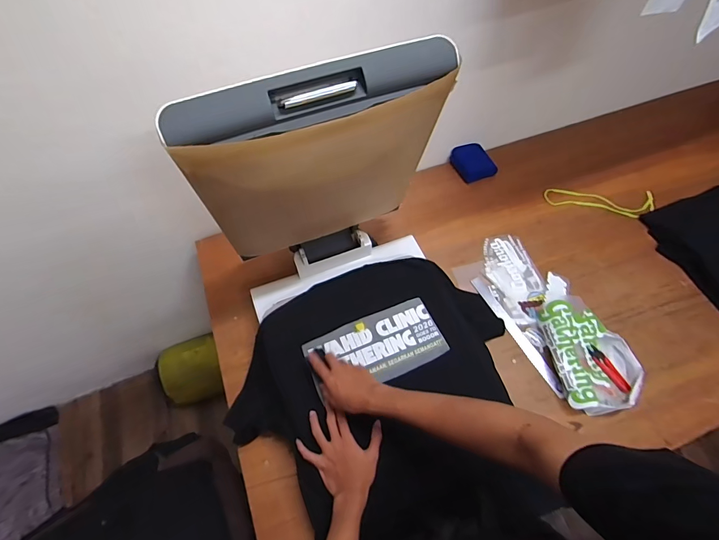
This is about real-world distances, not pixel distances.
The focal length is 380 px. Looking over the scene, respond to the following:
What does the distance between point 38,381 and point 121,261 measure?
577 millimetres

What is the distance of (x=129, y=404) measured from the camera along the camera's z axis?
1535mm

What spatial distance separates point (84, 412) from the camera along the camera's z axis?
1.517m

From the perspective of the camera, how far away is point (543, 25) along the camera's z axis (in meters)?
1.132

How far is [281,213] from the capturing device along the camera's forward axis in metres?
0.746

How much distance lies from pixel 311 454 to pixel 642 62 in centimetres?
129.8

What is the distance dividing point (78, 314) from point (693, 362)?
2.080 m

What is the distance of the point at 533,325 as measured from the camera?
35.78 inches

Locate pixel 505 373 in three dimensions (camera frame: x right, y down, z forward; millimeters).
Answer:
(347, 246, 896)

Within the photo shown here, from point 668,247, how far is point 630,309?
0.776ft

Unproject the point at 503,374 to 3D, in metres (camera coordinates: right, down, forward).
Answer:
(0.342, 0.249, 0.898)

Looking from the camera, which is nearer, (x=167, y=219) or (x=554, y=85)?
(x=554, y=85)

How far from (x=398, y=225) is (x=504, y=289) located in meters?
0.330

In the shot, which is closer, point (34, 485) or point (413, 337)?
point (413, 337)

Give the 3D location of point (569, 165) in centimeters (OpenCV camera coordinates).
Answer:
(75.1, -37.1, 136.0)

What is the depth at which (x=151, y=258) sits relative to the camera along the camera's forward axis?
1664 mm

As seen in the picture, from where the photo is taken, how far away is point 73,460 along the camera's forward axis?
4.721ft

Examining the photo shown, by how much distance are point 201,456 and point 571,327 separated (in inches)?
37.01

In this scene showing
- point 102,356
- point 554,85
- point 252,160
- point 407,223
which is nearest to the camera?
point 252,160

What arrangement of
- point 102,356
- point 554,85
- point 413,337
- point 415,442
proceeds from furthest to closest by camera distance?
point 102,356, point 554,85, point 413,337, point 415,442

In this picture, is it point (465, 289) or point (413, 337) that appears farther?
point (465, 289)

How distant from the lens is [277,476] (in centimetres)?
74.9

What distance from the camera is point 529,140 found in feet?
4.617
